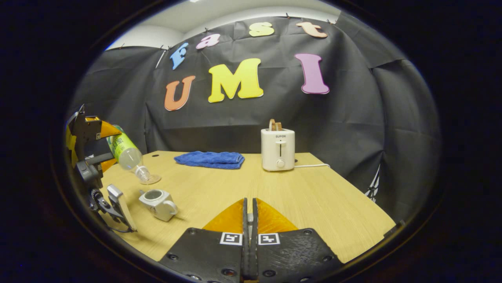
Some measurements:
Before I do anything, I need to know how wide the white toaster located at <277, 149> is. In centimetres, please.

12.4

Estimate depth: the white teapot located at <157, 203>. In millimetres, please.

153

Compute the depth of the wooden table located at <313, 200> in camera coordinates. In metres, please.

0.240

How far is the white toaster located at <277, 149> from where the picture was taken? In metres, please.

0.437

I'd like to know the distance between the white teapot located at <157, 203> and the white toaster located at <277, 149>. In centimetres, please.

40.0

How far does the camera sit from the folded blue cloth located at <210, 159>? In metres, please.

0.555

